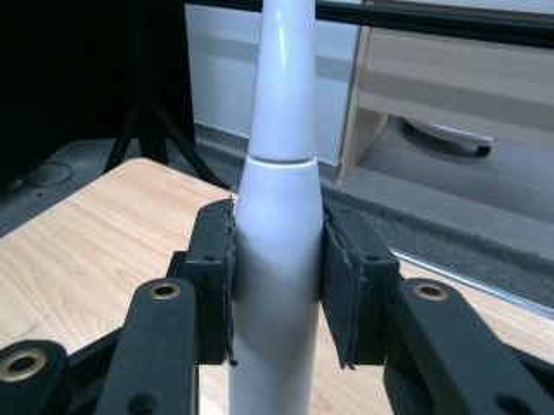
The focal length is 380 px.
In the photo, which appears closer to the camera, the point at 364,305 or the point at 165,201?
the point at 364,305

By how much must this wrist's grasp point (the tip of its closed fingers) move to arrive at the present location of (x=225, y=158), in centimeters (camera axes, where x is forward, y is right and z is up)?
(160.1, -23.4, 23.2)

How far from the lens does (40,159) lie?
1424 mm

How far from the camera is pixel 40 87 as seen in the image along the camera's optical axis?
1319 millimetres

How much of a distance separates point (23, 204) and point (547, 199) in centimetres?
205.7

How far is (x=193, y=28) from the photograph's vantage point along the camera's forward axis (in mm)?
1522

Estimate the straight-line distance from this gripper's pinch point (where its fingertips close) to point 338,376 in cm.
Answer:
25.5

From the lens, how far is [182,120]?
1476 mm

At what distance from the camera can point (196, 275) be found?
0.074m

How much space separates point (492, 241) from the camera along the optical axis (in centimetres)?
133.8

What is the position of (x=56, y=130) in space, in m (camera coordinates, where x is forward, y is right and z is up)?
(1.437, -0.890, 0.312)

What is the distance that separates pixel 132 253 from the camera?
1.370 feet

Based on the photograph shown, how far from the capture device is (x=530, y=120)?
1.166m

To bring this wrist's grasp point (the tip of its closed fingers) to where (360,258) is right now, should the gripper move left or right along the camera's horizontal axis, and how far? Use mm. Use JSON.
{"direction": "right", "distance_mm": 18}

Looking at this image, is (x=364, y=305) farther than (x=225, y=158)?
No

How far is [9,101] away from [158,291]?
1.534 m

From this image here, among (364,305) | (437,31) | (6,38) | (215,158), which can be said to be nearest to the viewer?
(364,305)

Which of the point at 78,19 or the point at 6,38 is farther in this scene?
the point at 78,19

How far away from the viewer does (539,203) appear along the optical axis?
151.3cm

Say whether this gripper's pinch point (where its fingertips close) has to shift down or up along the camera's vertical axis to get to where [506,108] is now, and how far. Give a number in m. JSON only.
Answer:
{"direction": "up", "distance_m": 0.302}

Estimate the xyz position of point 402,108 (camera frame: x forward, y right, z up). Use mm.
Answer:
(1318, 423, 338)

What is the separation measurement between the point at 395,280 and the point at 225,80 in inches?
64.09

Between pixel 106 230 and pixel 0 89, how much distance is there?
3.724 feet

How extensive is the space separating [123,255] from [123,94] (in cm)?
148.1

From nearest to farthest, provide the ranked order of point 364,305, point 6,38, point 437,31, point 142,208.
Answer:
1. point 364,305
2. point 142,208
3. point 437,31
4. point 6,38

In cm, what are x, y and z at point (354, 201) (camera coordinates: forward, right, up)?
(148.7, 29.4, 2.3)

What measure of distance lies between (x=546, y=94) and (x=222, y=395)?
122.8 centimetres
